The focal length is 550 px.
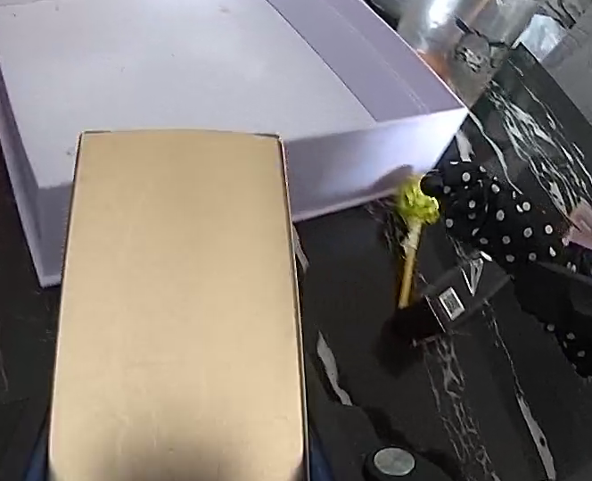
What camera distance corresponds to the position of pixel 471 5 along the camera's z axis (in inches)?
12.01

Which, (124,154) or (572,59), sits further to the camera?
(572,59)

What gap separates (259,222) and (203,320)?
0.023m

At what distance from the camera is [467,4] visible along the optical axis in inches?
12.01

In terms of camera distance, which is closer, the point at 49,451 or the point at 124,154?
the point at 49,451

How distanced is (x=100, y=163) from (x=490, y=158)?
319 millimetres

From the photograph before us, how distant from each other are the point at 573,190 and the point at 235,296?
1.210 feet

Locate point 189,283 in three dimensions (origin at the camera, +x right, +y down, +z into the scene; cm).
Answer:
(-1.9, 0.8, 9.9)

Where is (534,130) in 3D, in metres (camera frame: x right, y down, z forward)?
(0.201, -0.086, 0.417)

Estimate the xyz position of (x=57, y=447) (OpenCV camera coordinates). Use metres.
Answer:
(-0.038, 0.035, 0.080)

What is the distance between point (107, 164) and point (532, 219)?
145 millimetres

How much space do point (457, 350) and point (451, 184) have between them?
4.10 inches

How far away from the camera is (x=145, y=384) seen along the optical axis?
0.089 metres

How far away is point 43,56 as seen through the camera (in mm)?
283

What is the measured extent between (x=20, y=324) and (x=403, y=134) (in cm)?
19.5

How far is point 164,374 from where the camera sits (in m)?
0.090

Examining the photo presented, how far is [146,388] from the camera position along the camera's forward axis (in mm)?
89

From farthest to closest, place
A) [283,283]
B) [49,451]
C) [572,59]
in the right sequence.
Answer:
[572,59] → [283,283] → [49,451]

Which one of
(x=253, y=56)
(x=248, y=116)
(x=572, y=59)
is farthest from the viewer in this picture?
(x=572, y=59)

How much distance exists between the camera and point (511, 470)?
227 millimetres

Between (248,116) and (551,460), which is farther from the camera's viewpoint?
(248,116)

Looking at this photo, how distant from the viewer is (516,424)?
244mm

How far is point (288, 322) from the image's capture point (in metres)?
0.100
